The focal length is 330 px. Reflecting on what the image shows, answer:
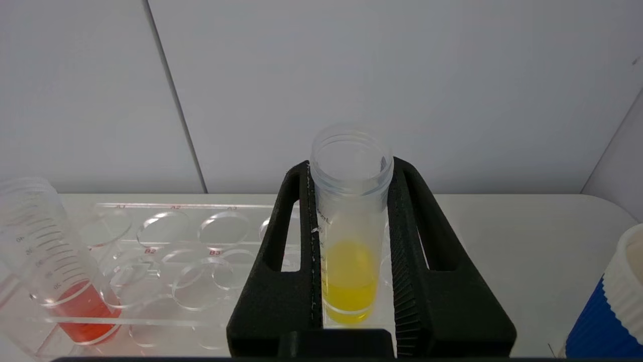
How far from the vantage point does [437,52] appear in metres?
0.26

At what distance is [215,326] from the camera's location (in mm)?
209

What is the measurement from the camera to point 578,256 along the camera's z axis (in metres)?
0.26

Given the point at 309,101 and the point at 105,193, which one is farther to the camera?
the point at 105,193

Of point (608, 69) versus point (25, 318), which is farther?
point (608, 69)

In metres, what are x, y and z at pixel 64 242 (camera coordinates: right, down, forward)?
(-0.134, 0.029, 0.168)

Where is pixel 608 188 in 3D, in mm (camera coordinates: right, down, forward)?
(275, 3, 313)

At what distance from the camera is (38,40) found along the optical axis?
256 mm

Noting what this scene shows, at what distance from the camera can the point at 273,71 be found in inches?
10.54

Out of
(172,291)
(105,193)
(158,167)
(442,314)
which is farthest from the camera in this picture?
(105,193)

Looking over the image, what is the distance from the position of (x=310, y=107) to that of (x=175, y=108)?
12.0cm

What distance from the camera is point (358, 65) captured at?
10.41 inches

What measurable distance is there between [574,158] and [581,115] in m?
0.05

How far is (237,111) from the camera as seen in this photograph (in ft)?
0.95

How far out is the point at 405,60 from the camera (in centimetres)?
26.1

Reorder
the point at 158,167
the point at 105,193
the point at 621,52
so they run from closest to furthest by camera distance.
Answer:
the point at 621,52, the point at 158,167, the point at 105,193

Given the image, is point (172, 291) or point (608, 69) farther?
point (608, 69)

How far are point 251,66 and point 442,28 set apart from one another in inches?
5.98

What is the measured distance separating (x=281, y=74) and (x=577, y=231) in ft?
0.94

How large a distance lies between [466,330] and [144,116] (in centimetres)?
31.3

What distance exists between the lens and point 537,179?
33.1 cm

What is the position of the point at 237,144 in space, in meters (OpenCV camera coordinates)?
(-0.083, -0.039, 0.312)

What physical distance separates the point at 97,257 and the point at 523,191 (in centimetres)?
40.6
